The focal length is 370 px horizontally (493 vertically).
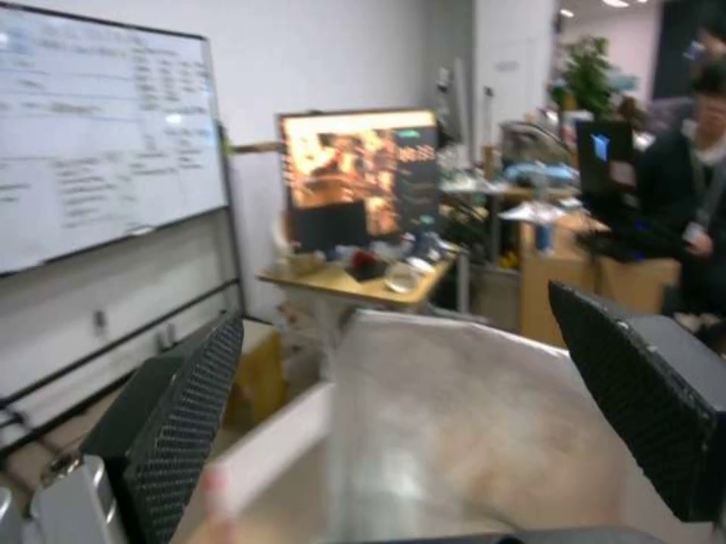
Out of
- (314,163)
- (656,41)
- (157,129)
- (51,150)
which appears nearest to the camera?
(314,163)

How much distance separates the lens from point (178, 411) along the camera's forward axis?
8.3cm

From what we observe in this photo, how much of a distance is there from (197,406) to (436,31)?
18.844 ft

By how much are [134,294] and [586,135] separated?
101.21 inches

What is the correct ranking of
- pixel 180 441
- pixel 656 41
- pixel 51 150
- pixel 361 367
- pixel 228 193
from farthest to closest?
pixel 656 41
pixel 228 193
pixel 51 150
pixel 361 367
pixel 180 441

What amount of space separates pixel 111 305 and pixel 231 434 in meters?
1.01

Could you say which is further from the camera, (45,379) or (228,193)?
(228,193)

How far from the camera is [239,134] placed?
2780mm

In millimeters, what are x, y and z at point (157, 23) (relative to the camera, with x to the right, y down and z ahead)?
(-1232, -1141, 2191)

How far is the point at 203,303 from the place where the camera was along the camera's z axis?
110.43 inches

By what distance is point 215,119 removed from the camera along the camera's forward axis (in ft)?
8.23

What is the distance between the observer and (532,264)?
145.7cm

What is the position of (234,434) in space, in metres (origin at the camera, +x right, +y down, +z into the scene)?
(-0.689, 0.644, 1.968)

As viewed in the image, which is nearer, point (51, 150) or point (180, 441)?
point (180, 441)

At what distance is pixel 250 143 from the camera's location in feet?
9.46

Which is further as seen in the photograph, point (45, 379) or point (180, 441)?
point (45, 379)

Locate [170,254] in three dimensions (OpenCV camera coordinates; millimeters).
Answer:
(-1337, -110, 2552)

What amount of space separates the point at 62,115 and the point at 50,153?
147 mm

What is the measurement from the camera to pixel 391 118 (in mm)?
1339

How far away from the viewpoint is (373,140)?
4.244ft

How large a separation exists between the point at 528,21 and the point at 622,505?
5170mm

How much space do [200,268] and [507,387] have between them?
2834 millimetres

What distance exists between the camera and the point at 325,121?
125.0 centimetres
